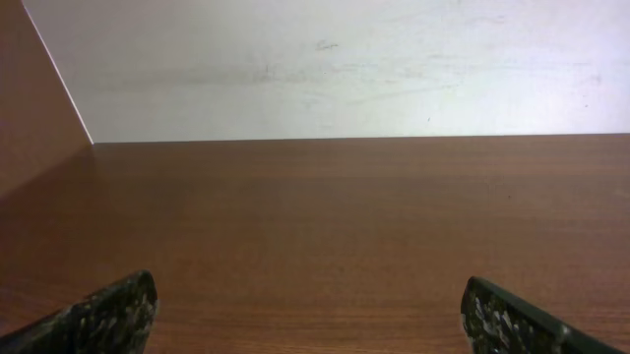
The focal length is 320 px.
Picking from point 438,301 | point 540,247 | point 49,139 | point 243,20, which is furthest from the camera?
point 49,139

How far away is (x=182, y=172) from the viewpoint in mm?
549

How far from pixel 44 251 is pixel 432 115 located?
24.58 inches

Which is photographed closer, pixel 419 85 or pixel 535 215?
pixel 535 215

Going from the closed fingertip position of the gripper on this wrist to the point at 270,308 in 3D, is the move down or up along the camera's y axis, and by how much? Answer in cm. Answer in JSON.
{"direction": "down", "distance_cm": 8.9}

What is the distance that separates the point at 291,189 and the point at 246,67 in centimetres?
25.8

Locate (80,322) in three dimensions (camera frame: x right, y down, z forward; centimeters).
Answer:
(-4.7, 2.9, 6.3)

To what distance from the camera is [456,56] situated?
0.537 metres

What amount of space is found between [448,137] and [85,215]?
61.5 centimetres

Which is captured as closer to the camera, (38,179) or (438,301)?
(438,301)

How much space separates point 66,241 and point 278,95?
396 mm

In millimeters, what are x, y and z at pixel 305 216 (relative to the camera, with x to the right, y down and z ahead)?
(-13, 51, 418)

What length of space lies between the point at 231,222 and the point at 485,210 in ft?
1.070

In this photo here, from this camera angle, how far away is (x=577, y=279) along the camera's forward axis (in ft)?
0.994

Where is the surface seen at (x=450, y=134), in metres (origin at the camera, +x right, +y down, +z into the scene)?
(0.257, -0.083, 0.608)

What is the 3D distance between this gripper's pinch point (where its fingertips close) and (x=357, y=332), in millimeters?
206

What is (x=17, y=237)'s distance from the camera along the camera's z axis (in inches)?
16.56

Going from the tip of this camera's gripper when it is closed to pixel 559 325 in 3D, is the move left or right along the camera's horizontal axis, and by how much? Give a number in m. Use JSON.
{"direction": "right", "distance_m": 0.052}

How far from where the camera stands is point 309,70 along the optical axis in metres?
0.574

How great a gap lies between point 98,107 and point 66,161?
12.5 centimetres

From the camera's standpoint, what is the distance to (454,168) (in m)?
0.503

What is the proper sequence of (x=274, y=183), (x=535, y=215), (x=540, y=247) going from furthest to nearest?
(x=274, y=183) → (x=535, y=215) → (x=540, y=247)

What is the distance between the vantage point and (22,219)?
0.455 meters

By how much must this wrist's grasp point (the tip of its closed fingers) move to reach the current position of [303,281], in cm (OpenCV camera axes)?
(-1.1, 7.2, 22.9)

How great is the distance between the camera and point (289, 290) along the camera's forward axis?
12.41 inches

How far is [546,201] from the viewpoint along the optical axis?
1.355 feet

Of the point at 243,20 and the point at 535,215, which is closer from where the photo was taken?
the point at 535,215
